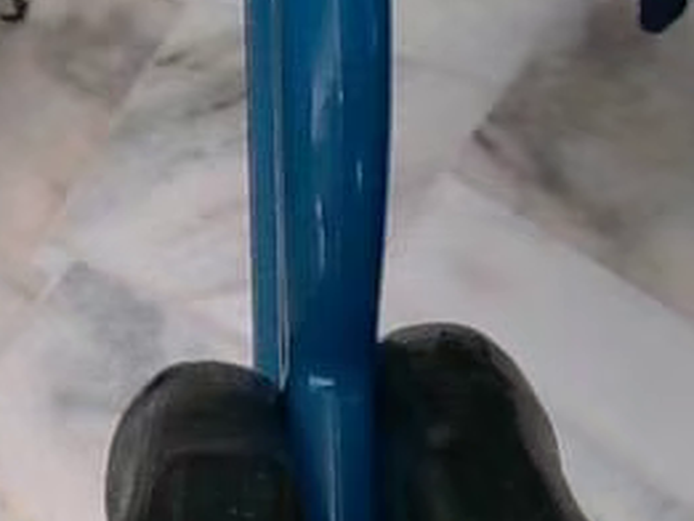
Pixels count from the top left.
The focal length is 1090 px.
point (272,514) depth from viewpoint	2.7 in
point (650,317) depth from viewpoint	31.8 in
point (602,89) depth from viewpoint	36.5 in
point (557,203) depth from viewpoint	34.4 in
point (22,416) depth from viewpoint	33.2 in
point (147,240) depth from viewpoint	36.1 in
